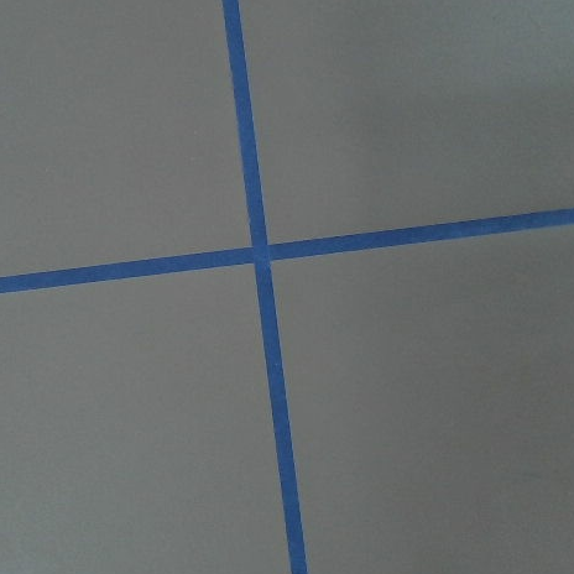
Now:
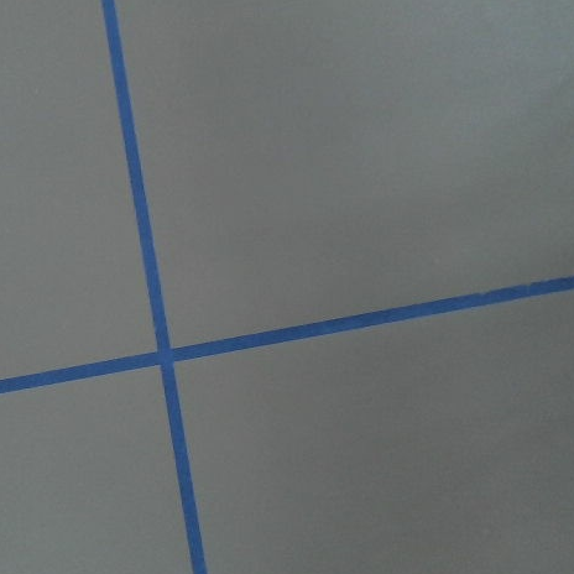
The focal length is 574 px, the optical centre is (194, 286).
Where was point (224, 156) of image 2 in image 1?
[349, 12]
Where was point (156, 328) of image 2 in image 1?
[253, 219]
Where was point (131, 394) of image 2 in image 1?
[219, 294]
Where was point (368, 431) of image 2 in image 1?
[495, 353]
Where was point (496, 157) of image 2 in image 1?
out of view
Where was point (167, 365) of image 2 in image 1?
[263, 263]
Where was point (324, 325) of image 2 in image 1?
[455, 227]
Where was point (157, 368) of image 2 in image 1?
[251, 265]
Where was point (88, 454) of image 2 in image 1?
[164, 361]
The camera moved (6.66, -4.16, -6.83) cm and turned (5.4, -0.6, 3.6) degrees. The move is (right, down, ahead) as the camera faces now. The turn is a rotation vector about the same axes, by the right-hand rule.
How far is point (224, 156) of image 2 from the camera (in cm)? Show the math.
Same point in image 1: (349, 12)
Lens distortion: small
With the camera's turn undone = (349, 12) rotated by (-5.4, 0.6, -3.6) degrees = (334, 66)
Shift in x = 334 − 224 = 110 px
Pixels from centre = 334 − 194 = 140 px
Depth = (focal length × move right − pixels from centre × move ahead) / shift = (574 × 6.66 − 140 × (-6.83)) / 110 = (3822.84 − (-956.2)) / 110 = 4779.04 / 110 = 43.4 cm
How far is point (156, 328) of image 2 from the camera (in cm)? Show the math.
Same point in image 1: (253, 219)
Lens distortion: small
With the camera's turn undone = (253, 219) rotated by (-5.4, 0.6, -3.6) degrees = (256, 270)
Shift in x = 256 − 156 = 100 px
Pixels from centre = 256 − 194 = 62 px
Depth = (focal length × move right − pixels from centre × move ahead) / shift = (574 × 6.66 − 62 × (-6.83)) / 100 = (3822.84 − (-423.46)) / 100 = 4246.3 / 100 = 42.5 cm
